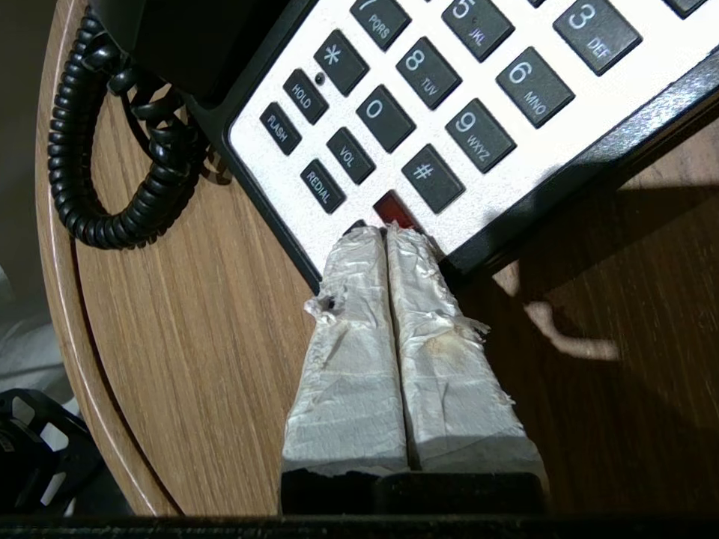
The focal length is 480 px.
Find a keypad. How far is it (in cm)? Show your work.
Position in the image: (424, 68)
Opposite edges: (409, 50), (446, 96)
Span in the image = √((446 - 409)² + (96 - 50)²) = 59 px
True span ≈ 1.5 cm
Distance from the camera = focal length × true span / span in the image = 480 × 1.5 / 59 = 12.2 cm
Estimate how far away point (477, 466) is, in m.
0.069
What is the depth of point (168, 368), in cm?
22.1
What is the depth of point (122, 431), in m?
0.235
